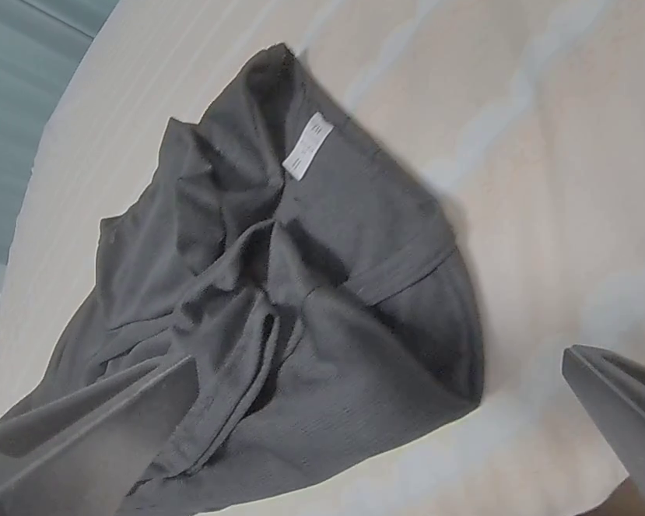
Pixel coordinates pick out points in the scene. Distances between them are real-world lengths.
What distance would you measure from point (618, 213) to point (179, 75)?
397 millimetres

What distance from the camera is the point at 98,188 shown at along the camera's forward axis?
0.47 m

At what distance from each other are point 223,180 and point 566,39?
177mm

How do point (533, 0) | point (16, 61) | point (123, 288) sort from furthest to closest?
1. point (16, 61)
2. point (123, 288)
3. point (533, 0)

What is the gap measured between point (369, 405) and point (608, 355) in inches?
2.88

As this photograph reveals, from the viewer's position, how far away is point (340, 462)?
141mm

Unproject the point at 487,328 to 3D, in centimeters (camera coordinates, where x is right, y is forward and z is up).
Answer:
(5.0, 12.0, -2.3)

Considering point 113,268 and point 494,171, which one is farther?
point 113,268

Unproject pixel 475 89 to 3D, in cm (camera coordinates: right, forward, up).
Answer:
(5.8, 13.7, 6.2)

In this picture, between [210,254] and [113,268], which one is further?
[113,268]

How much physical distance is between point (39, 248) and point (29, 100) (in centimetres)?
133.3

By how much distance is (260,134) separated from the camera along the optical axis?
20.3 cm

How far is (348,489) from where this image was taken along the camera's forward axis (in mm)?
145

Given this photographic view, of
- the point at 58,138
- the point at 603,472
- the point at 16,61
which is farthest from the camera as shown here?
the point at 16,61

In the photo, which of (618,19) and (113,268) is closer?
(618,19)

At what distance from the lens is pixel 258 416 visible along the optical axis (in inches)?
6.30

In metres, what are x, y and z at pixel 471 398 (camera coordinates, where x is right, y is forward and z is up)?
(0.043, 0.117, -0.044)

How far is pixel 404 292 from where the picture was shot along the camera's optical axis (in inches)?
5.26

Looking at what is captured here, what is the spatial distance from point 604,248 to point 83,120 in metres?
0.86

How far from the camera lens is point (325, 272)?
16.0 cm

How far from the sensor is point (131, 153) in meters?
0.41

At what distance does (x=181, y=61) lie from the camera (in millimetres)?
381

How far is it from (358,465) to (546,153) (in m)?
0.12
